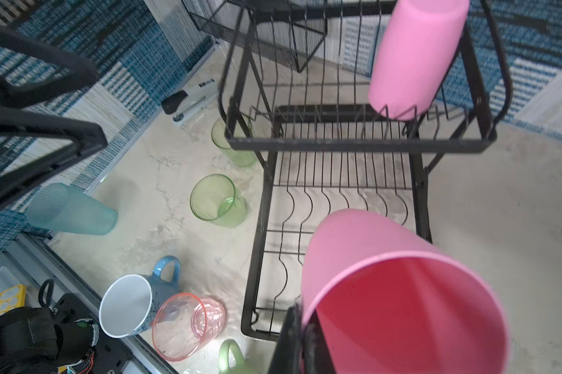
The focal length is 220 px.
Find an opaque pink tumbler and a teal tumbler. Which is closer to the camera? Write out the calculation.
Opaque pink tumbler: pixel (424, 29), depth ~ 19.9 cm
Teal tumbler: pixel (60, 199), depth ~ 42.7 cm
Compare the depths: 19.9 < 42.7
Answer: opaque pink tumbler
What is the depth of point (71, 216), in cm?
41.3
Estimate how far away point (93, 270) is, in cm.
47.1
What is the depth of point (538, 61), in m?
0.400
